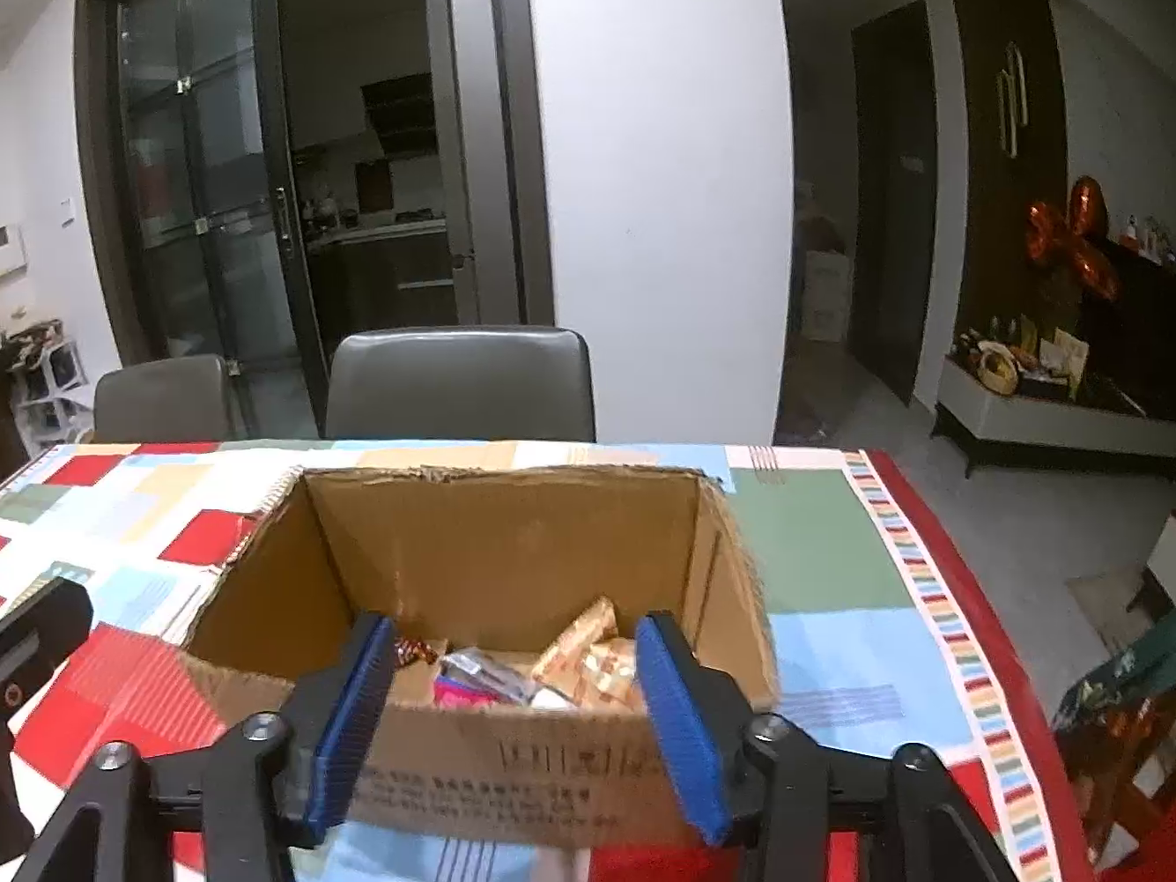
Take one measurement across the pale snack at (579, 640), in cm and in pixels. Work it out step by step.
Real size ≈ 6.2 cm
Endpoints: (552, 686), (605, 597)
Size in pixels = √((605 − 552)² + (686 − 597)²) = 104 px
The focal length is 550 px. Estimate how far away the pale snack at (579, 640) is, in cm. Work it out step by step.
Distance = focal length × real size / size in pixels = 550 × 6.2 / 104 = 32.8 cm
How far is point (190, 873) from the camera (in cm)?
21.4
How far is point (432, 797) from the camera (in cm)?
21.2
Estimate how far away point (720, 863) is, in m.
0.220
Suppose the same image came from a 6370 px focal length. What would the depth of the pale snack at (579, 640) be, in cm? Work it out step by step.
Distance = focal length × real size / size in pixels = 6370 × 6.2 / 104 = 379.8 cm
